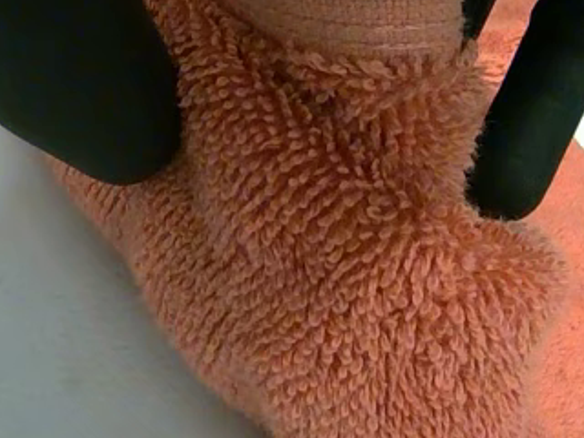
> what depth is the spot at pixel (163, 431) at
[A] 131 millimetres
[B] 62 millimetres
A
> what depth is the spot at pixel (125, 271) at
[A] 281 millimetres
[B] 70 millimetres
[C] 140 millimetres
C
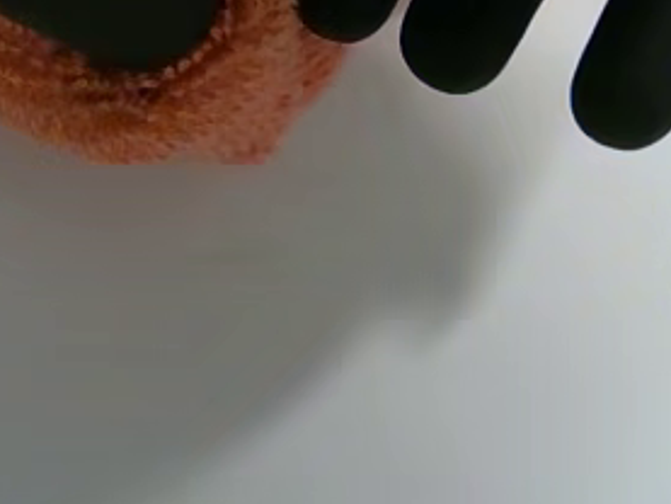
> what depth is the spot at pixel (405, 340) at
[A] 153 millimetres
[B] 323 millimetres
A
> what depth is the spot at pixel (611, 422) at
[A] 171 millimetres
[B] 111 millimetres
A
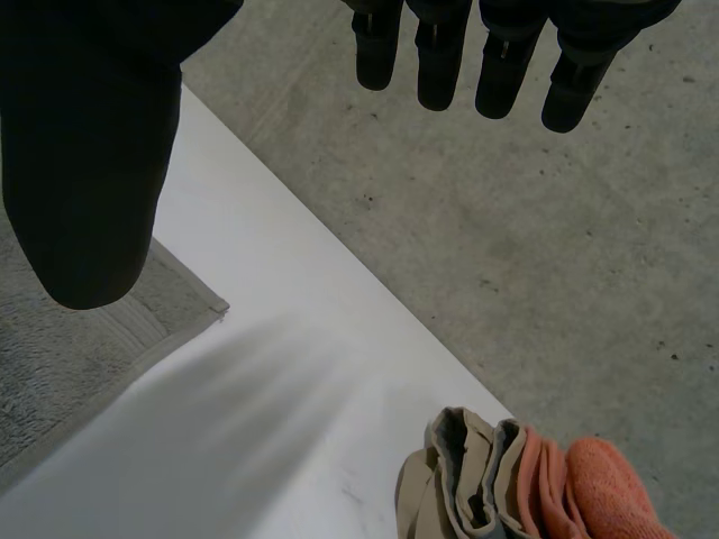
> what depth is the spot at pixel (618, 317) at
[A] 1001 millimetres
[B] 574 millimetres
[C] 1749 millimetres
B
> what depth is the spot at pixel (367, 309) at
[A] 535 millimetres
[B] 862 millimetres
A
